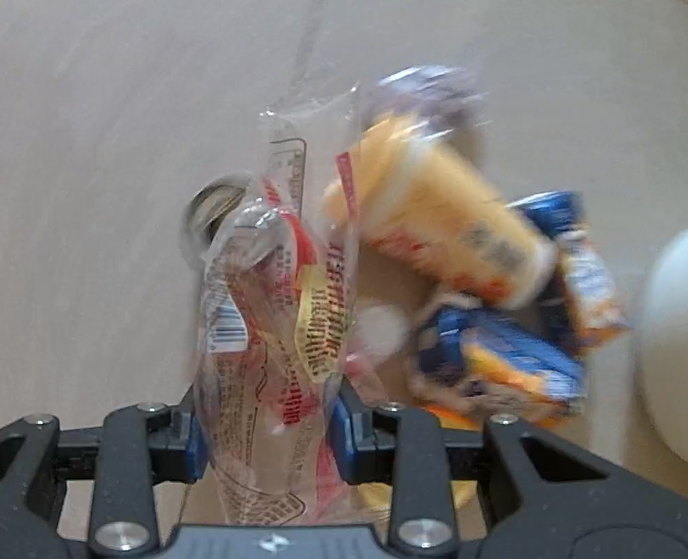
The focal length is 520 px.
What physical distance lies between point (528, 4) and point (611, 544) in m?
0.465

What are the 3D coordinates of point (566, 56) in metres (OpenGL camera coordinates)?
(0.202, 0.192, -0.398)

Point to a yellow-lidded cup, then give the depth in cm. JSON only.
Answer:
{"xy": [446, 220], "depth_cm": 28.2}

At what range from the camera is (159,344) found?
0.996 ft

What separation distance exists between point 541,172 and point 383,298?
6.36 inches

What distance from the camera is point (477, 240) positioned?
0.287m

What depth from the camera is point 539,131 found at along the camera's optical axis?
1.236 ft

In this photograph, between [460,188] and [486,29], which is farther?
[486,29]

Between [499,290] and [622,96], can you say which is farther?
[622,96]

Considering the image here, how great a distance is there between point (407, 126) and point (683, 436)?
0.311 metres

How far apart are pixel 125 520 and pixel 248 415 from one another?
66mm

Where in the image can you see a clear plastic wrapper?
[280,310]

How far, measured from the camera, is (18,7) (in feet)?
1.052

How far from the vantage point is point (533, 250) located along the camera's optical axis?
0.292 metres

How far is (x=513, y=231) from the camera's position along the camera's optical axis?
28.7 cm

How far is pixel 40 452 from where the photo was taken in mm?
79

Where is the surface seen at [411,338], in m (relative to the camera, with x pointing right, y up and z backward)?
(0.042, -0.037, -0.320)

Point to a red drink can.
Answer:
(214, 213)

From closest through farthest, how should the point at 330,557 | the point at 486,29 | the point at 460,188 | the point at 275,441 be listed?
the point at 330,557 < the point at 275,441 < the point at 460,188 < the point at 486,29

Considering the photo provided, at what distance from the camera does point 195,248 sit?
31.7cm
